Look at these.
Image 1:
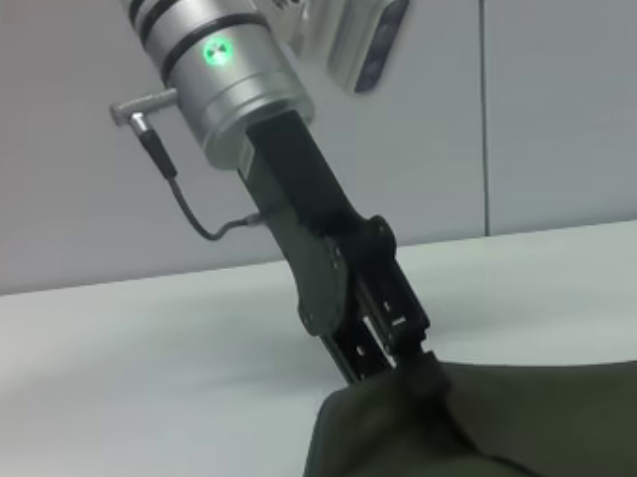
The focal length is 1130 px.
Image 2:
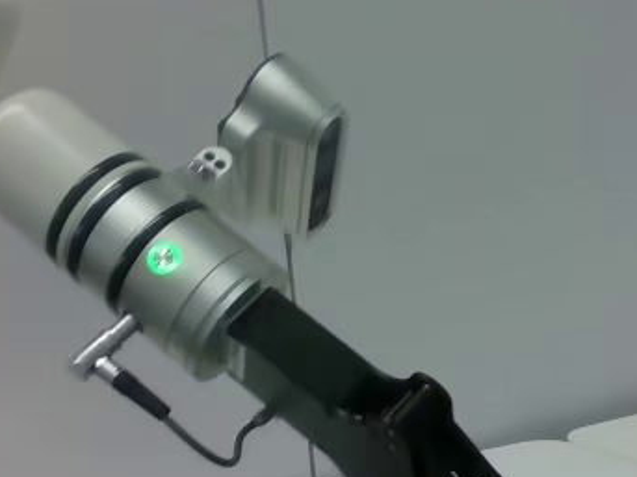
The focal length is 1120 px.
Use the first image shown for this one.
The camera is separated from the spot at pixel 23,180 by 801mm.
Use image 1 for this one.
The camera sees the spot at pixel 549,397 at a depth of 538mm.
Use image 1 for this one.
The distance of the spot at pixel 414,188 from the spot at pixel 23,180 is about 280mm.
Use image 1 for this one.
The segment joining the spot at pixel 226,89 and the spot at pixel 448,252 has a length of 345mm.
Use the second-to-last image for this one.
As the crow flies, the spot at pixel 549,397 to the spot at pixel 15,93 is 434mm.
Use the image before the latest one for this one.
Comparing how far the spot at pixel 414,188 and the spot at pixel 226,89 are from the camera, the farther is the spot at pixel 414,188.
